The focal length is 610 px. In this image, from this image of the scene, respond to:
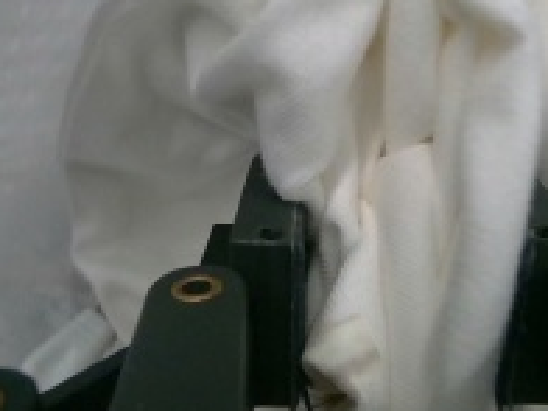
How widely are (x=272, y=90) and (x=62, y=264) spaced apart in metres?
0.074

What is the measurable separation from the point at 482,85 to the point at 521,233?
0.023 meters

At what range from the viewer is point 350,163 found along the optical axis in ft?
0.310

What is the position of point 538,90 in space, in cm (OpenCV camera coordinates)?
(3.9, -1.7, 8.6)

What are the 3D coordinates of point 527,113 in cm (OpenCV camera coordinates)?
(3.6, -1.3, 8.4)

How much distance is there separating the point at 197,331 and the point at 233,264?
0.015m

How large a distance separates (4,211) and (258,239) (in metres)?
0.095

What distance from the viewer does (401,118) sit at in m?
0.093

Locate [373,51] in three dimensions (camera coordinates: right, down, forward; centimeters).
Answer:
(1.6, -2.5, 9.5)

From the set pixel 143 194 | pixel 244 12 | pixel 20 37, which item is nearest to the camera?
pixel 244 12

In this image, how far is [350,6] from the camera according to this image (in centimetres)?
9.0

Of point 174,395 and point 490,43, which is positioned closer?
point 174,395

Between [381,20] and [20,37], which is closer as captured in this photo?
[381,20]

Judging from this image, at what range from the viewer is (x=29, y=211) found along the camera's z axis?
0.152 metres

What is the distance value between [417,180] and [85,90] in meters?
0.071

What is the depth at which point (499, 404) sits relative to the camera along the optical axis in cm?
8.4

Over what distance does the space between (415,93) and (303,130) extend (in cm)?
1.9

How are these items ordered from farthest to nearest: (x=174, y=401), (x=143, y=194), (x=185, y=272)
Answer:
(x=143, y=194)
(x=185, y=272)
(x=174, y=401)

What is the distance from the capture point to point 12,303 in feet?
0.462

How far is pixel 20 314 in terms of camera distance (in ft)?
0.457

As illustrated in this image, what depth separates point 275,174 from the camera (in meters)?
0.091

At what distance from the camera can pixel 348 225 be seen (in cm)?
9.1

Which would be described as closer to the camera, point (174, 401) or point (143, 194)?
point (174, 401)
